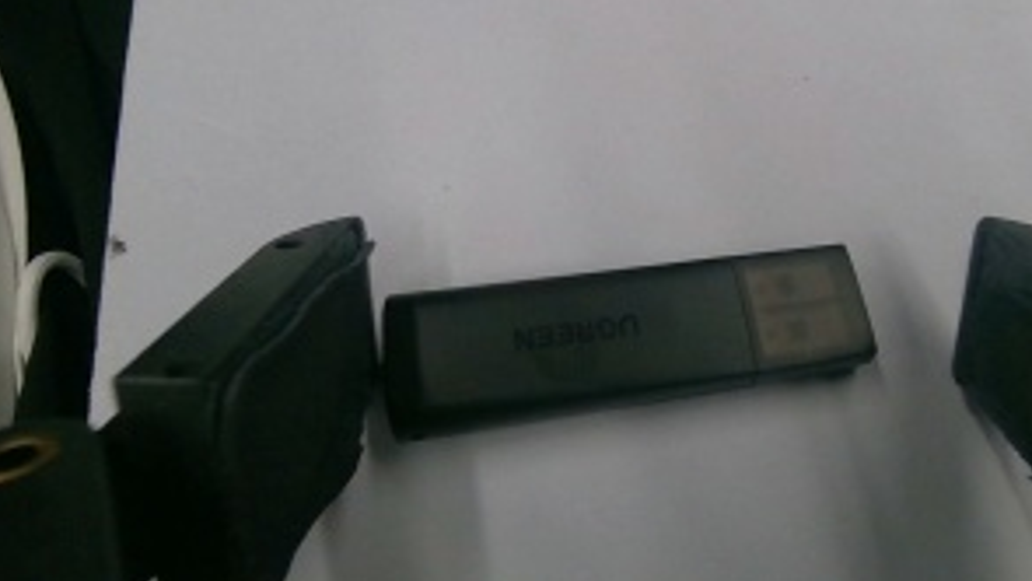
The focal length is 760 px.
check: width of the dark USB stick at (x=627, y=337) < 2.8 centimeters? Yep
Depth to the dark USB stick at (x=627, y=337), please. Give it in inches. Approximately 3.8 inches
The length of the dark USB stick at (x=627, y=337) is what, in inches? Approximately 2.4 inches
